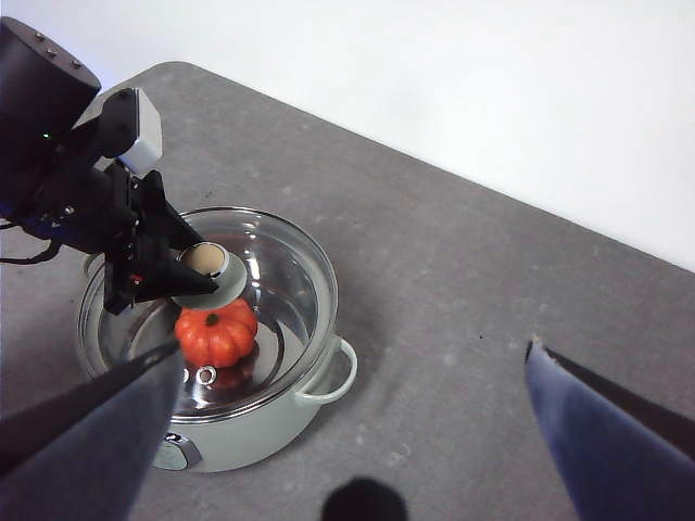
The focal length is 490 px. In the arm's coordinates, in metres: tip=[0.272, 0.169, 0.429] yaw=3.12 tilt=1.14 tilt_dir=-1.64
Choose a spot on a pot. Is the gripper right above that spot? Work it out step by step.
Pot: at (262, 429)
Where the gripper would land: below the picture
Gap right in the picture ≈ -0.042 m
Gap up in the picture ≈ 0.117 m
Picture right, in the arm's axes = (cos(yaw), sin(yaw)) = (cos(3.12), sin(3.12)) = (-1.000, 0.022)
Picture up, in the arm's axes = (-sin(yaw), cos(yaw)) = (-0.022, -1.000)
Move = gap right × picture right + gap up × picture up = -0.042 × (-1.000, 0.022) + 0.117 × (-0.022, -1.000) = (0.039, -0.118) m
New position = tip + move = (0.272, 0.169) + (0.039, -0.118) = (0.311, 0.051) m
Distance to move = √(0.039² + (-0.118)²) = 0.124 m
Lined up (within 0.02 m)? 0.124 ≥ 0.02, so no
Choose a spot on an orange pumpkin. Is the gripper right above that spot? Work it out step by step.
Orange pumpkin: at (218, 335)
Where the gripper would land: below the picture
Gap right in the picture ≈ -0.096 m
Gap up in the picture ≈ 0.203 m
Picture right, in the arm's axes = (cos(yaw), sin(yaw)) = (cos(3.12), sin(3.12)) = (-1.000, 0.022)
Picture up, in the arm's axes = (-sin(yaw), cos(yaw)) = (-0.022, -1.000)
Move = gap right × picture right + gap up × picture up = -0.096 × (-1.000, 0.022) + 0.203 × (-0.022, -1.000) = (0.092, -0.205) m
New position = tip + move = (0.272, 0.169) + (0.092, -0.205) = (0.364, -0.036) m
Distance to move = √(0.092² + (-0.205)²) = 0.225 m
Lined up (within 0.02 m)? 0.225 ≥ 0.02, so no
